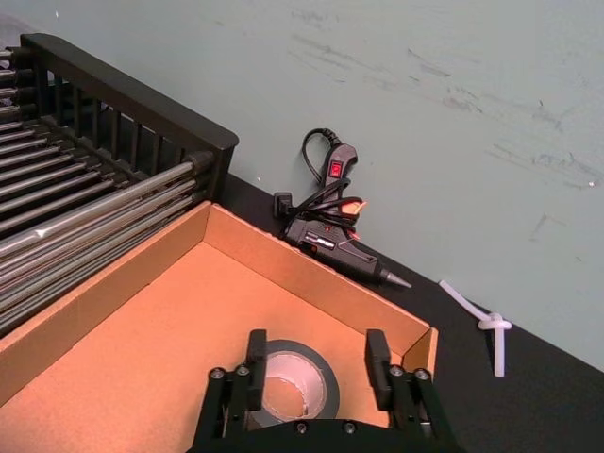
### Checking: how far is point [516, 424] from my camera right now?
Around 273 millimeters.

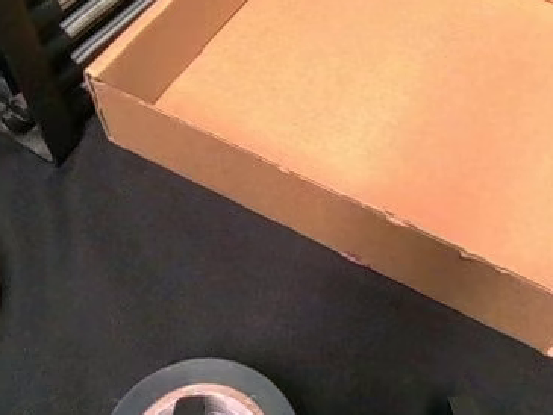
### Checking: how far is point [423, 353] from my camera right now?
Around 207 millimeters.

